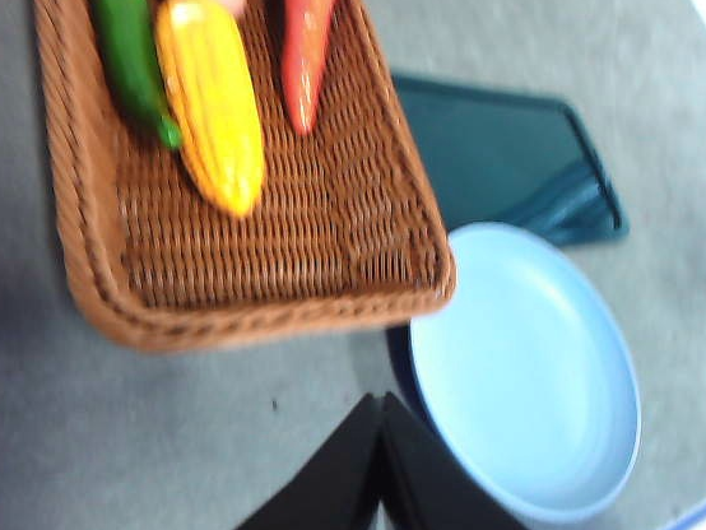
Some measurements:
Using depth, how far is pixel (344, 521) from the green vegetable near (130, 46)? I'd say 0.308 m.
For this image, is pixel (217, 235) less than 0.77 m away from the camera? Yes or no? yes
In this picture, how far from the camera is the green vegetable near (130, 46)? About 0.319 m from the camera.
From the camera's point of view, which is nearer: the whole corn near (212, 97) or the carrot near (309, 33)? The whole corn is nearer.
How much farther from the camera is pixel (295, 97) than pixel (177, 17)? 0.054 m, approximately.
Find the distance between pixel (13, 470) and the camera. Close to 0.250 m.
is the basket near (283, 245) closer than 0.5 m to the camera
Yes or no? yes
